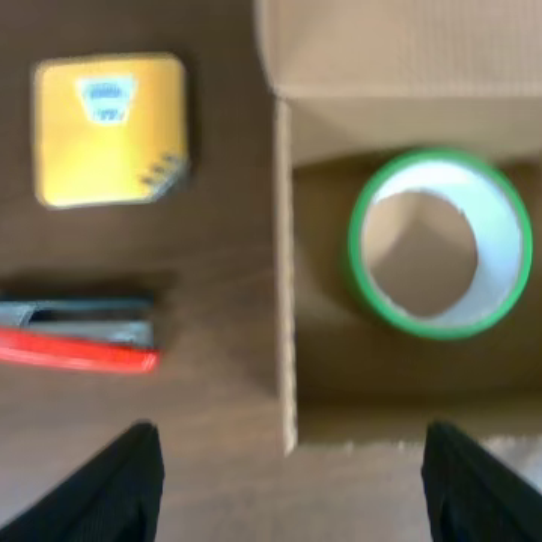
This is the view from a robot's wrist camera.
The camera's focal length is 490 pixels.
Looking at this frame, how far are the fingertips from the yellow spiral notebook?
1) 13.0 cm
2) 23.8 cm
2
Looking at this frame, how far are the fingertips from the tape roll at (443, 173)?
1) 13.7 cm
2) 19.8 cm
2
